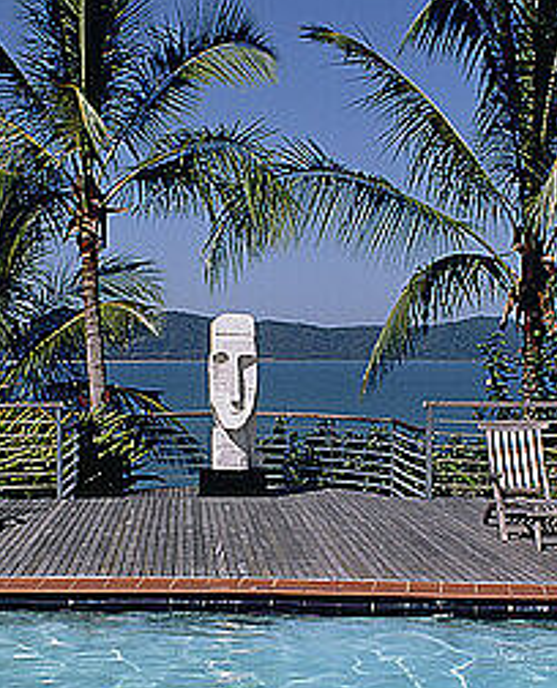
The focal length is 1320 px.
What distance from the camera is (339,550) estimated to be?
9823 millimetres

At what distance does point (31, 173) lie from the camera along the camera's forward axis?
551 inches

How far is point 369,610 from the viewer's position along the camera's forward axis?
27.4ft

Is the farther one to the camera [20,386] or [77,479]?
[20,386]

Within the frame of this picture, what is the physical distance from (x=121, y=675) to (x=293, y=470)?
735 cm

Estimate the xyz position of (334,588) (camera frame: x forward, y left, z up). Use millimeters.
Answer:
(8436, -361, -1576)

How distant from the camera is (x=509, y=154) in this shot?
553 inches

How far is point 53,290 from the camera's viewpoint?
54.7ft

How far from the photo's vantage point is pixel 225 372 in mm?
12812

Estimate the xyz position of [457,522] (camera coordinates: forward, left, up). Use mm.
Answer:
(11321, -1545, -1546)

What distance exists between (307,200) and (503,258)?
6.85 feet

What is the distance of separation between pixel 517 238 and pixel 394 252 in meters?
1.25

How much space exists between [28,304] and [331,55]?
507 centimetres

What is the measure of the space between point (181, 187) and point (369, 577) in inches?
256

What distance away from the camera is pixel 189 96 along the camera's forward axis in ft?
48.3

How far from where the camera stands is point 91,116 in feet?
42.5

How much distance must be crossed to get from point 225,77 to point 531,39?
3.28 metres

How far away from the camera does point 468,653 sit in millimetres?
7629

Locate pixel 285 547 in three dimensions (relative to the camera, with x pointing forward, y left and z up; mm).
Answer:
(9980, -52, -1548)
